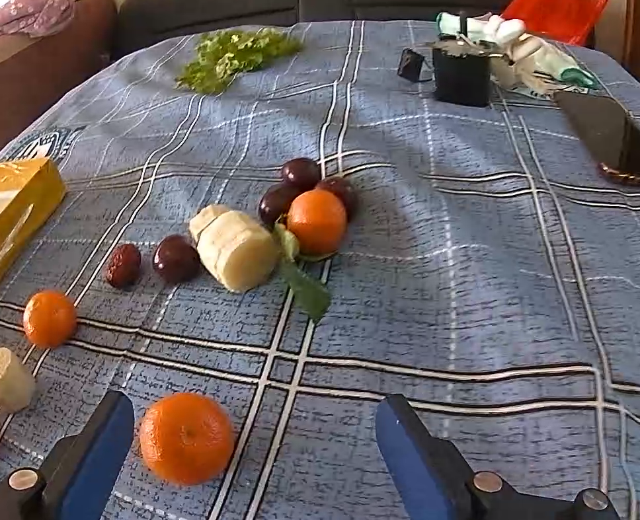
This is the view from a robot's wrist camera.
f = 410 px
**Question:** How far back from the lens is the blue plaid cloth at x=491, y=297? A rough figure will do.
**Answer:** 0.19m

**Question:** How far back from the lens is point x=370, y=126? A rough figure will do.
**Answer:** 0.32m

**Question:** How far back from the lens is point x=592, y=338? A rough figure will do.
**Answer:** 0.16m

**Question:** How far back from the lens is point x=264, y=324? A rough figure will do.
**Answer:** 0.20m

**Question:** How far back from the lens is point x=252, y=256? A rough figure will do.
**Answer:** 0.21m

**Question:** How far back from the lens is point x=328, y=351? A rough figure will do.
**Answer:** 0.19m

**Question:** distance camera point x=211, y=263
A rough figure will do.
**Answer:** 0.21m

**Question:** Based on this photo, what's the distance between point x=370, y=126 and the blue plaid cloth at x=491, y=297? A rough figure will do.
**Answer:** 0.19m

